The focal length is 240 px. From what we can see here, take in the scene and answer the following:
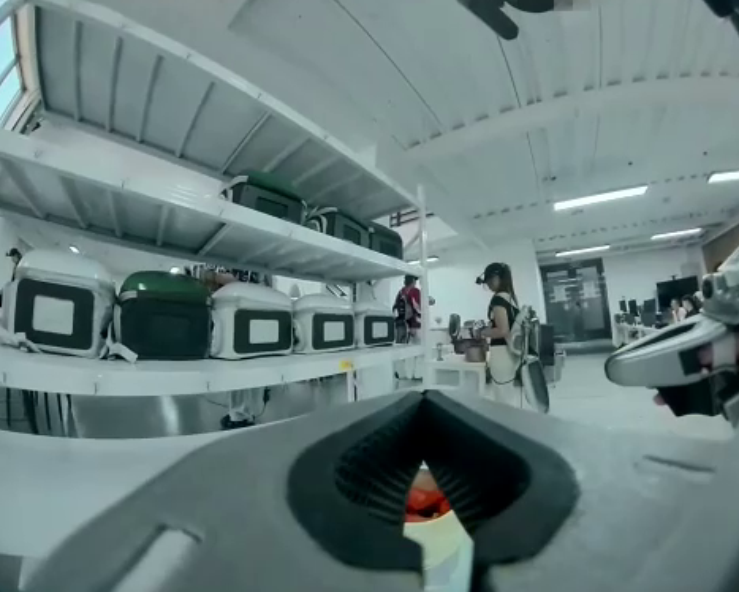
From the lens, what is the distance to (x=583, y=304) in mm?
3887

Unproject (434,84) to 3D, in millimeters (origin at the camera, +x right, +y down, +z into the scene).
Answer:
(420, -1624, 1387)

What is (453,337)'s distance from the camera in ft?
8.022

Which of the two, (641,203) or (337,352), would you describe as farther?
(641,203)

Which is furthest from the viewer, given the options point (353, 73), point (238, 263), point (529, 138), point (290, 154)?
point (529, 138)

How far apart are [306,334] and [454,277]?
4.263 m

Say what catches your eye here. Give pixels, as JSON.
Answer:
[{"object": "container", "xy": [424, 499]}]

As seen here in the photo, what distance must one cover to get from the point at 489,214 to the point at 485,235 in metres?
0.749

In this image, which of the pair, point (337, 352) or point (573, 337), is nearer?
point (337, 352)

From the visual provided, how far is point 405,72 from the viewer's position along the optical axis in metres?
1.310

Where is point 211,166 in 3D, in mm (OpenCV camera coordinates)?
(-792, -593, 1001)

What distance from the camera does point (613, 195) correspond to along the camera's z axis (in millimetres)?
1693

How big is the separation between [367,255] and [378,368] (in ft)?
3.024

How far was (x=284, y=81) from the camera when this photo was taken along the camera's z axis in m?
1.261

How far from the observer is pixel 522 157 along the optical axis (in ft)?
6.583

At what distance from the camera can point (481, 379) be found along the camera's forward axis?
1.920 meters

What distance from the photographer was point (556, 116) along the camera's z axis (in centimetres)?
121.6

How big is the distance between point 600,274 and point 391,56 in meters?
5.649
